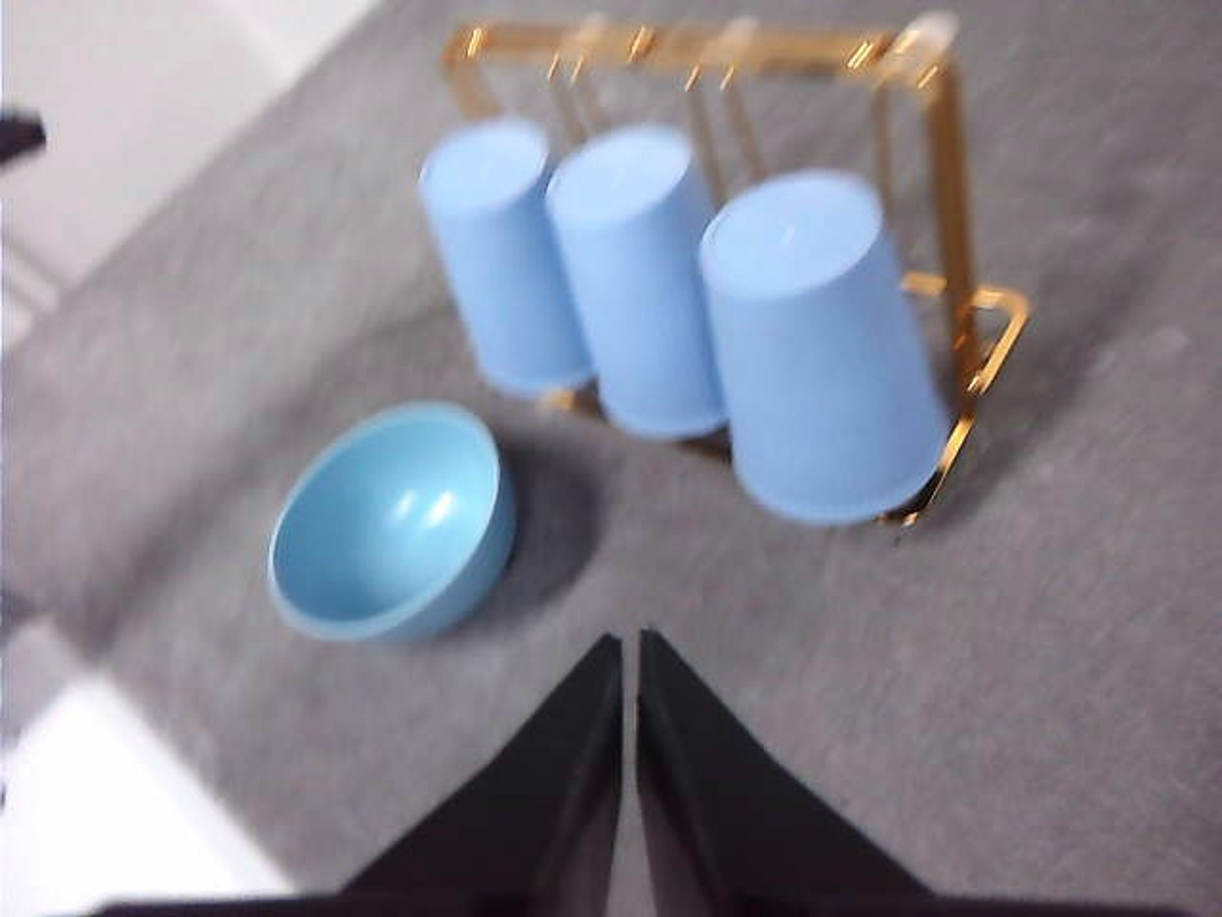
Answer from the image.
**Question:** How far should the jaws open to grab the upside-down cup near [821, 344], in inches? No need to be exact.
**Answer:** ~3 inches

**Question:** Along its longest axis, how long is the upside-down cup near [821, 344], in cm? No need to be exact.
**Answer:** ~13 centimeters

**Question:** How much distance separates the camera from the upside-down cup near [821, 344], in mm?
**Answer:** ~265 millimeters

